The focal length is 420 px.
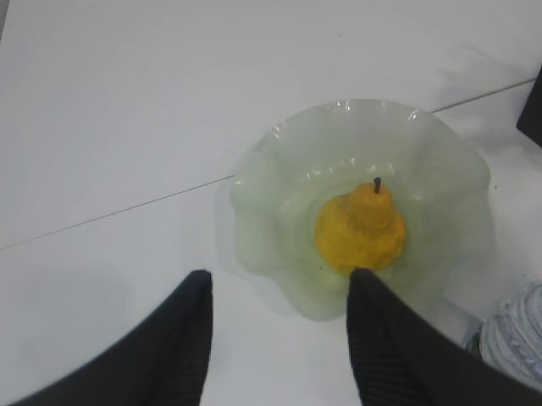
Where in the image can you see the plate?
[279, 181]

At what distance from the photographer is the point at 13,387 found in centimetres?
37.8

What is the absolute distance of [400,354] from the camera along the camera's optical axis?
7.7 cm

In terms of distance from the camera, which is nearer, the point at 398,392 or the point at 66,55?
the point at 398,392

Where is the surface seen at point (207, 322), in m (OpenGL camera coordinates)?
(-0.017, -0.035, -0.111)

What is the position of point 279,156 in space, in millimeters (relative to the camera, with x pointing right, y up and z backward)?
(9, 33, -416)

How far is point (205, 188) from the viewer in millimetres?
464

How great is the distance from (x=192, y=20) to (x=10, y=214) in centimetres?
37.9

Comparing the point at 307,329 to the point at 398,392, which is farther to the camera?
the point at 307,329

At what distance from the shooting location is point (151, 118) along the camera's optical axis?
0.546 meters

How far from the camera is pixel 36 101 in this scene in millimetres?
614

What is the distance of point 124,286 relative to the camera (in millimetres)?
414

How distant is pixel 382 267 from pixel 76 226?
334 millimetres

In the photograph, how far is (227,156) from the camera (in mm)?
484

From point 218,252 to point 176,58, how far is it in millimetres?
328

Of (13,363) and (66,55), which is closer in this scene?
(13,363)

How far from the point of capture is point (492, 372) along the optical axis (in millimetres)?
71

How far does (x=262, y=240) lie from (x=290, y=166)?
0.090 meters
